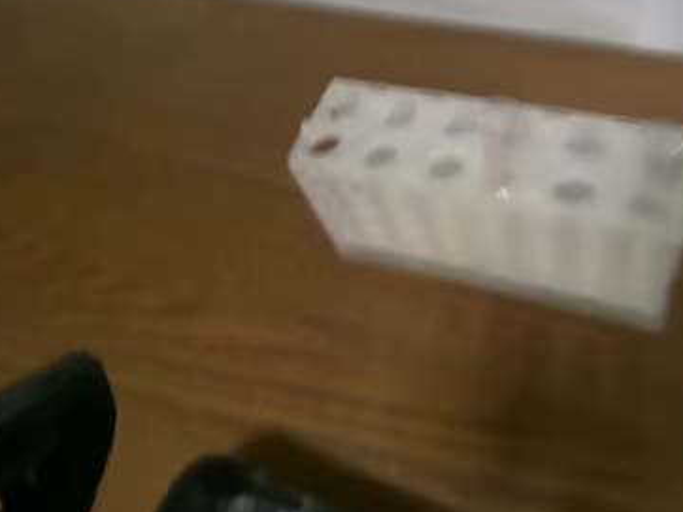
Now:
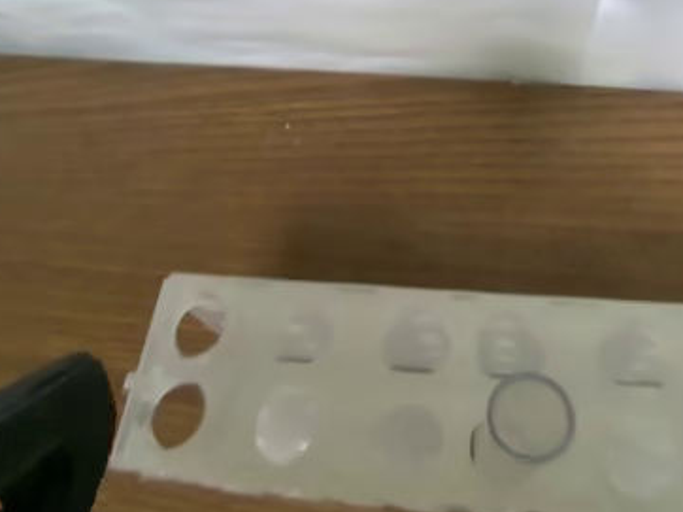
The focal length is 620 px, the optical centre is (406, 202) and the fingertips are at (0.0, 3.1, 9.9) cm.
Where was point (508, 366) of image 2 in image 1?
[511, 142]
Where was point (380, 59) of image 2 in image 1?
[486, 16]
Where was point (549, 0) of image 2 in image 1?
out of view
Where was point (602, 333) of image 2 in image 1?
[571, 132]
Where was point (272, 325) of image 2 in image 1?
[383, 110]
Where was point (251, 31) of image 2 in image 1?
out of view
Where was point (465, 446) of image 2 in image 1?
[477, 176]
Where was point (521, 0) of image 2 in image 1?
out of view
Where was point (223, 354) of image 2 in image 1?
[354, 121]
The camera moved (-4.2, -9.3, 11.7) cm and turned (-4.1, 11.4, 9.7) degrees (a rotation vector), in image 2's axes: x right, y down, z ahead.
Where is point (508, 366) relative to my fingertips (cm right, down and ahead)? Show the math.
Same point in image 1: (511, 142)
Lens distortion: small
Without the rotation = (511, 142) rotated by (4.1, -11.4, -9.7) degrees = (372, 91)
Disparity in y = 91 - 366 = -275 px
Pixels from centre = 91 - 202 = -111 px
Depth = (focal length * move down - pixels from centre * move ahead) / disparity = (620 * (-9.3) - (-111) * 11.7) / (-275) = (-5766 - (-1298.7)) / (-275) = -4467.3 / (-275) = 16.2 cm
Right of the camera = (x - centre x) * depth / focal length = (508 - 406) * 16.2 / 620 = 2.7 cm
Down from the camera = (y - centre y) * depth / focal length = (366 - 202) * 16.2 / 620 = 4.3 cm
Offset = (right, down, depth) - fingertips = (2.7, 4.3, 16.2) - (0.0, 3.1, 9.9) = (2.7, 1.2, 6.3) cm
Between the fingers? no
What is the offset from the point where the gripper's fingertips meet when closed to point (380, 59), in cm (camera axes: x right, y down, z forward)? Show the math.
Same point in image 1: (486, 16)
Lens distortion: small
Without the rotation = (486, 16) rotated by (4.1, -11.4, -9.7) degrees = (326, -34)
Disparity in y = -34 - 59 = -93 px
Pixels from centre = -34 - 202 = -236 px
Depth = (focal length * move down - pixels from centre * move ahead) / disparity = (620 * (-9.3) - (-236) * 11.7) / (-93) = (-5766 - (-2761.2)) / (-93) = -3004.8 / (-93) = 32.3 cm
Right of the camera = (x - centre x) * depth / focal length = (380 - 406) * 32.3 / 620 = -1.4 cm
Down from the camera = (y - centre y) * depth / focal length = (59 - 202) * 32.3 / 620 = -7.4 cm
Offset = (right, down, depth) - fingertips = (-1.4, -7.4, 32.3) - (0.0, 3.1, 9.9) = (-1.4, -10.5, 22.4) cm
Between the fingers? no
